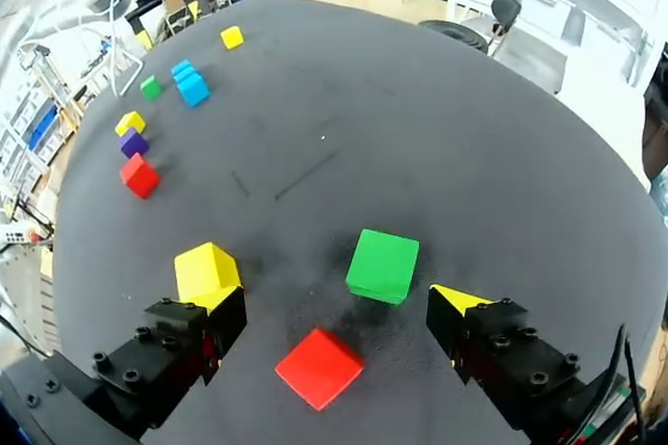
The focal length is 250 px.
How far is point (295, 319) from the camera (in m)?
0.131
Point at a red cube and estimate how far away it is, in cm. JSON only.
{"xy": [320, 369], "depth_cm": 9.3}
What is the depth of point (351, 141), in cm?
19.6
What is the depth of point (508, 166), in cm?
16.9
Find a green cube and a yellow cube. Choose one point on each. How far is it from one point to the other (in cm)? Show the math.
Green cube: pixel (384, 264), depth: about 11.5 cm
Yellow cube: pixel (207, 269), depth: about 12.2 cm
Difference in the image plane: about 9.5 cm
Depth difference = 12.2 - 11.5 = 0.7 cm
Total distance = sqrt(difference in the image plane^2 + depth difference^2) = sqrt(9.5^2 + 0.7^2) = 9.5 cm
